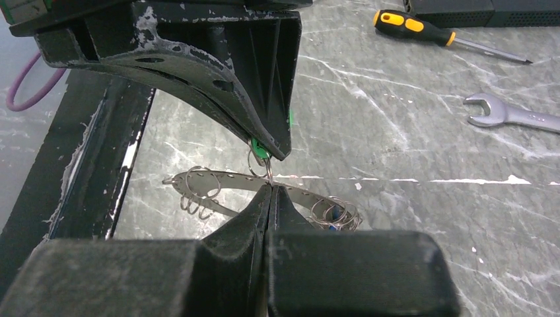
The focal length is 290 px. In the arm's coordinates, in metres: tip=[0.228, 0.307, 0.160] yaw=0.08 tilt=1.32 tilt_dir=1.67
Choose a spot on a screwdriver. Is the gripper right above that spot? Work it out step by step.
Screwdriver: pixel (395, 23)
Going straight down, the gripper lands at: (287, 242)
Offset right in the image: about 0.141 m
Offset up in the image: about 0.267 m
Image right, in the arm's axes = (cos(yaw), sin(yaw)) = (cos(0.08), sin(0.08)) = (0.997, 0.080)
Image up, in the arm's axes = (-sin(yaw), cos(yaw)) = (-0.080, 0.997)
Move = offset right * image right + offset up * image up = 0.141 * (0.997, 0.080) + 0.267 * (-0.080, 0.997) = (0.119, 0.277) m
Goal = tip + move = (0.228, 0.307) + (0.119, 0.277) = (0.347, 0.584) m
Length of the move = sqrt(0.119^2 + 0.277^2) = 0.301 m
Lined up (within 0.02 m)? 0.301 >= 0.02, so no
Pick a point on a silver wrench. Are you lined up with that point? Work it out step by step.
Silver wrench: pixel (502, 113)
Going straight down, the gripper lands at: (287, 242)
Offset right in the image: about 0.244 m
Offset up in the image: about 0.137 m
Image right, in the arm's axes = (cos(yaw), sin(yaw)) = (cos(0.08), sin(0.08)) = (0.997, 0.080)
Image up, in the arm's axes = (-sin(yaw), cos(yaw)) = (-0.080, 0.997)
Move = offset right * image right + offset up * image up = 0.244 * (0.997, 0.080) + 0.137 * (-0.080, 0.997) = (0.232, 0.156) m
Goal = tip + move = (0.228, 0.307) + (0.232, 0.156) = (0.460, 0.463) m
Length of the move = sqrt(0.232^2 + 0.156^2) = 0.280 m
Lined up (within 0.02 m)? 0.280 >= 0.02, so no
